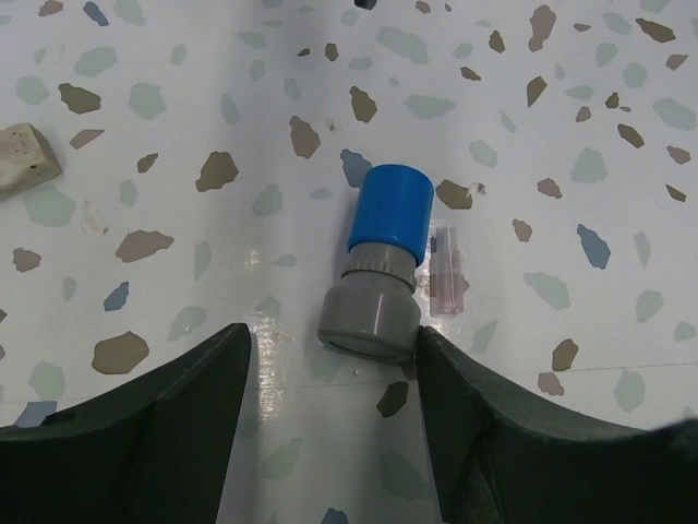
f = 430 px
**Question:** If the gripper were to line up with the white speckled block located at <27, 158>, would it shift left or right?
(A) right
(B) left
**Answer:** (B) left

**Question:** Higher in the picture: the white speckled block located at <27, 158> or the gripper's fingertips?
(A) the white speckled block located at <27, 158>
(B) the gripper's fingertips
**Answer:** (A) the white speckled block located at <27, 158>

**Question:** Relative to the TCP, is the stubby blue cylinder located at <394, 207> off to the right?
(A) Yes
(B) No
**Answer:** (A) Yes

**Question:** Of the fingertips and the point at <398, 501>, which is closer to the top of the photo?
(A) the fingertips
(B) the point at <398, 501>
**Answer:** (A) the fingertips

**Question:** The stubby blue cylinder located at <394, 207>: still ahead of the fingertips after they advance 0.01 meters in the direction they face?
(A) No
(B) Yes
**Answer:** (B) Yes

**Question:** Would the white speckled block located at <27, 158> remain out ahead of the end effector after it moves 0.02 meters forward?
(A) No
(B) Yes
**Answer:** (B) Yes

